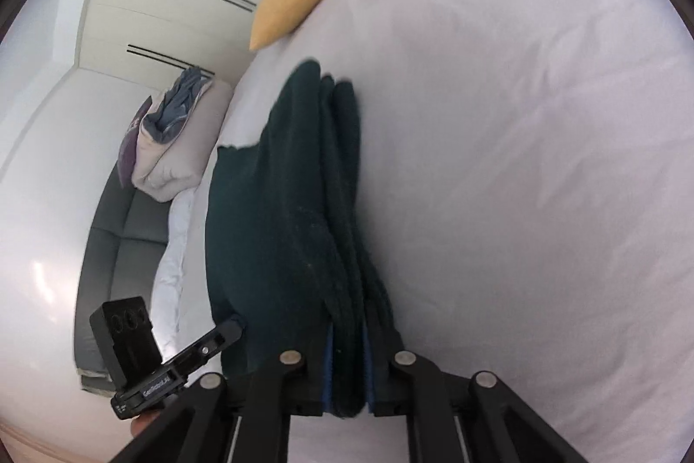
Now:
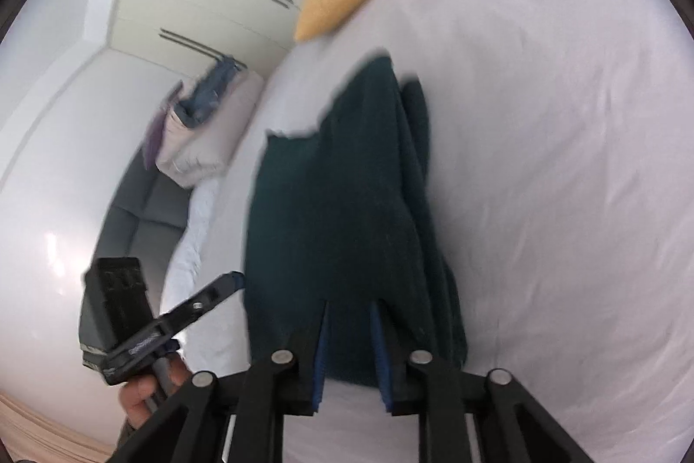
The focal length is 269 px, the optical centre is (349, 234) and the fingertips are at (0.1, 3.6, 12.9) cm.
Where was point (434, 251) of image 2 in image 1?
[356, 268]
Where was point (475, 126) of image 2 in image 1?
[404, 125]
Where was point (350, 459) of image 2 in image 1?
out of view
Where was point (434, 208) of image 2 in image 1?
[364, 218]
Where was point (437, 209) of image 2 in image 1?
[368, 218]
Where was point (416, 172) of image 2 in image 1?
[339, 187]
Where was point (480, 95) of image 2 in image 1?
[411, 91]
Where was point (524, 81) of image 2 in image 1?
[455, 70]
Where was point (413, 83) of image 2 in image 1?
[341, 88]
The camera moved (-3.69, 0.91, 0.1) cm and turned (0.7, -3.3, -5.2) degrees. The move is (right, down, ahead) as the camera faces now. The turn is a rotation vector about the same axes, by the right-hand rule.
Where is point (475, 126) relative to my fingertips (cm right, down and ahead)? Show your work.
In image 1: (404, 125)
Lens distortion: too large to triangulate
Depth by eye ≈ 16.3 cm
Right of the camera ≈ 8.9 cm
Down from the camera ≈ -7.6 cm
From the fingertips = (right, down, depth) − fingertips = (8.9, -7.6, 16.3) − (0.1, 3.6, 12.9) = (8.8, -11.2, 3.4) cm
Between the fingers? no
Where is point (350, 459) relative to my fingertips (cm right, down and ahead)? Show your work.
In image 1: out of view, so can't triangulate
Depth by eye ≈ 15.0 cm
Right of the camera ≈ 0.1 cm
Down from the camera ≈ 17.0 cm
From the fingertips = (right, down, depth) − fingertips = (0.1, 17.0, 15.0) − (0.1, 3.6, 12.9) = (0.0, 13.4, 2.1) cm
Between the fingers? no
